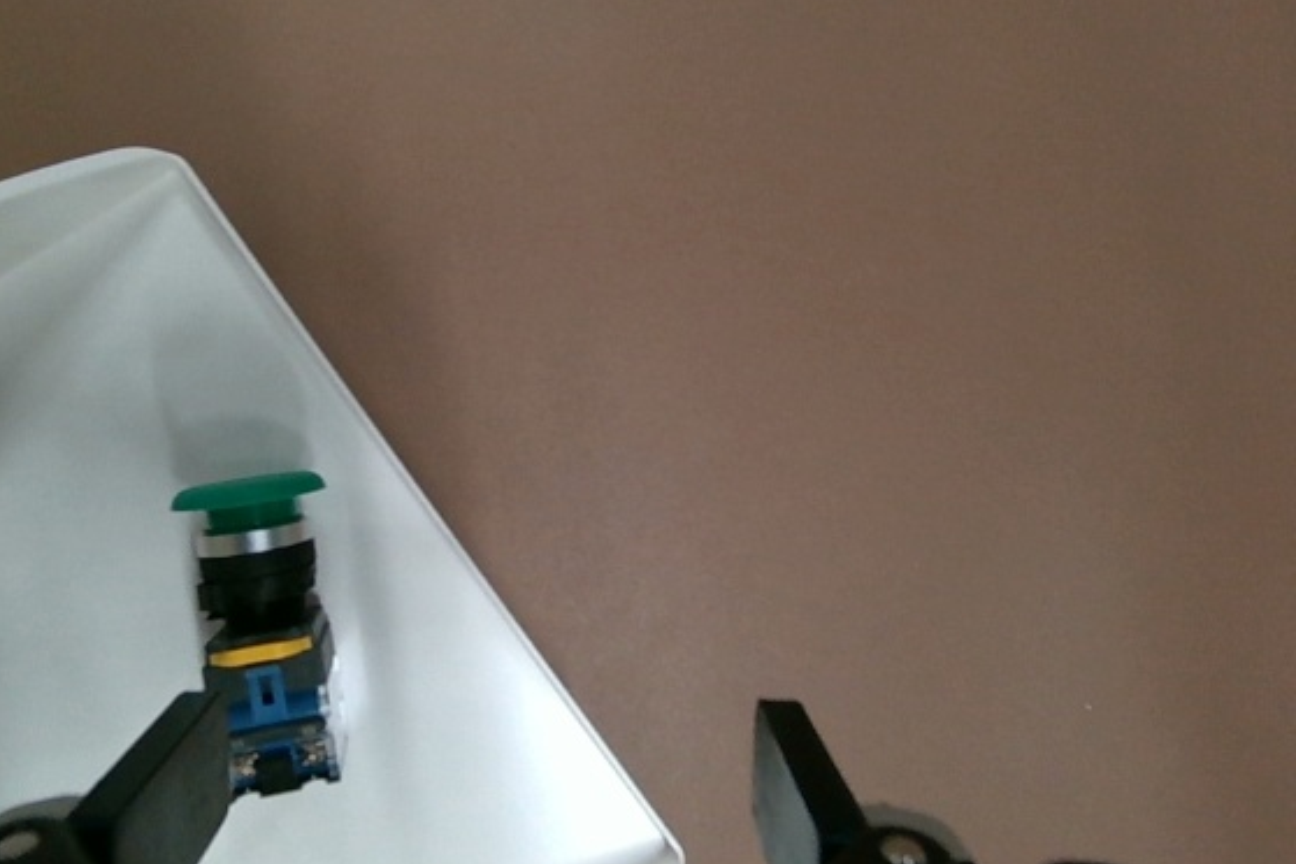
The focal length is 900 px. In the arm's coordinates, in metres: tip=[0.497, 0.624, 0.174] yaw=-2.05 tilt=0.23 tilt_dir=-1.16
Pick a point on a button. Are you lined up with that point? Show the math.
Button: pixel (263, 635)
Going straight down, the gripper lands at: (468, 621)
Offset right in the picture ≈ -0.052 m
Offset up in the picture ≈ 0.005 m
Picture right, in the arm's axes = (cos(yaw), sin(yaw)) = (cos(-2.05), sin(-2.05)) = (-0.461, -0.887)
Picture up, in the arm's axes = (-sin(yaw), cos(yaw)) = (0.887, -0.461)
Move = offset right * picture right + offset up * picture up = -0.052 * (-0.461, -0.887) + 0.005 * (0.887, -0.461) = (0.028, 0.044) m
Goal = tip + move = (0.497, 0.624) + (0.028, 0.044) = (0.525, 0.668) m
Distance to move = sqrt(0.028^2 + 0.044^2) = 0.052 m
Lined up (within 0.02 m)? 0.052 >= 0.02, so no
